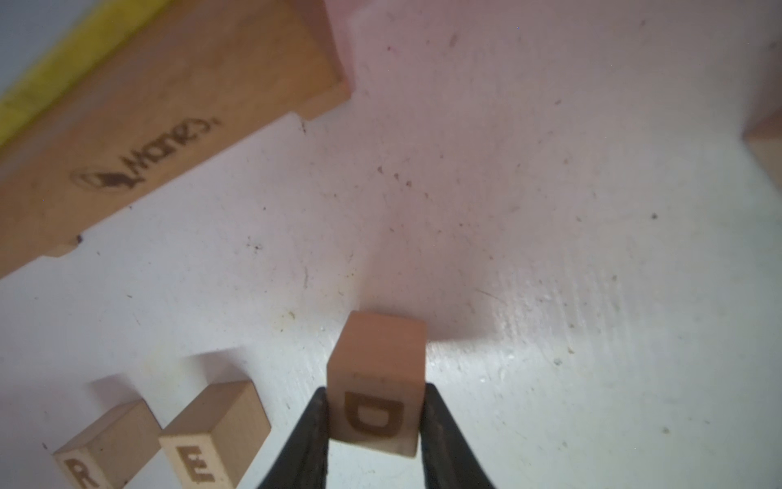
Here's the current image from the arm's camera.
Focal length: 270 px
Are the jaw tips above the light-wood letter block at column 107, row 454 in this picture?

yes

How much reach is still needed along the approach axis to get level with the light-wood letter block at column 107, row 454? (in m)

0.020 m

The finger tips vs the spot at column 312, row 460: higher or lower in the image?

higher

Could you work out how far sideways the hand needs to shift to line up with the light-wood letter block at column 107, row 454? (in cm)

left 14.6 cm

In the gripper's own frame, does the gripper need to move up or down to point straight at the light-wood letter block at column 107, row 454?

down

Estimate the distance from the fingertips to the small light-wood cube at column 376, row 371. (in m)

0.019 m

